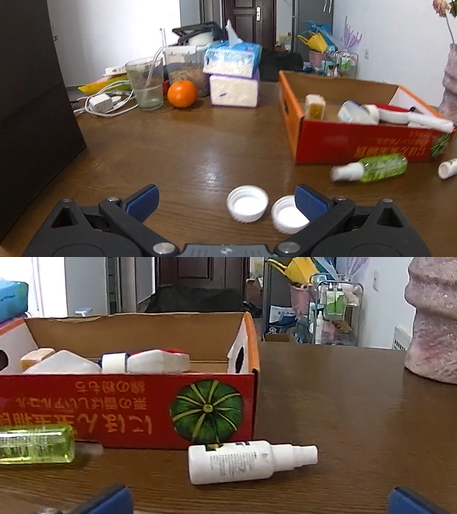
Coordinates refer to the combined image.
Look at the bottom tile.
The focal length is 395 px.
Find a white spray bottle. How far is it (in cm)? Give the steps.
Pixel: (245, 462)
Edge pixels: (187, 465), (318, 456)
Apparent size = sqrt((318 - 187)**2 + (465 - 456)**2) = 131 px
Physical size ~ 9.9 cm
Distance from the camera = focal length * physical size / apparent size = 395 * 9.9 / 131 = 29.9 cm
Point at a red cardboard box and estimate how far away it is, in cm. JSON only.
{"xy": [91, 408], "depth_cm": 30.5}
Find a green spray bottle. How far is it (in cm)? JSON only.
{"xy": [17, 445], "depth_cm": 27.5}
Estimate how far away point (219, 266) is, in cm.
458.7
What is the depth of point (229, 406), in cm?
31.3
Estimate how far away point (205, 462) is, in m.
0.28
